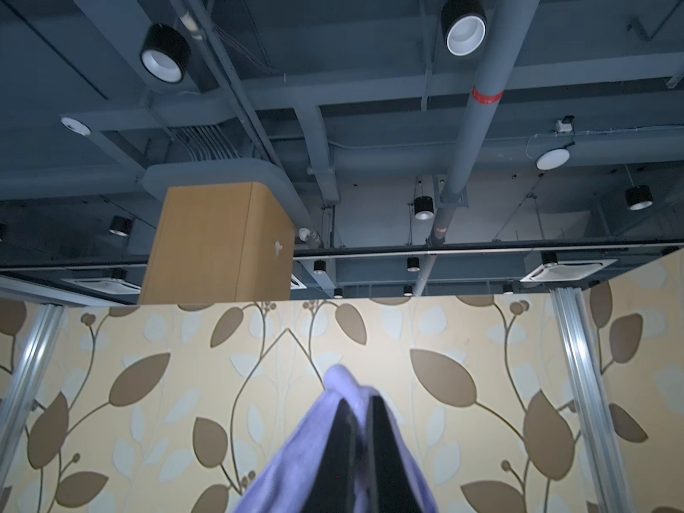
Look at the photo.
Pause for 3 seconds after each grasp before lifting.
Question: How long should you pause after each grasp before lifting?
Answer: I should pause for 3 seconds after each grasp.

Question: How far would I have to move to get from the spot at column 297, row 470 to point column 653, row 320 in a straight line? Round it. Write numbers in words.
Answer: Twenty-three inches

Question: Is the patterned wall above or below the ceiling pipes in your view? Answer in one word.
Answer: Below

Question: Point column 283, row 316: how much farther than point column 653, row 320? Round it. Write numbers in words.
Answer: Eleven inches

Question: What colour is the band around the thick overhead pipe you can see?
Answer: Red

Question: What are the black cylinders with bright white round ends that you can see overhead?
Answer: Ceiling lights

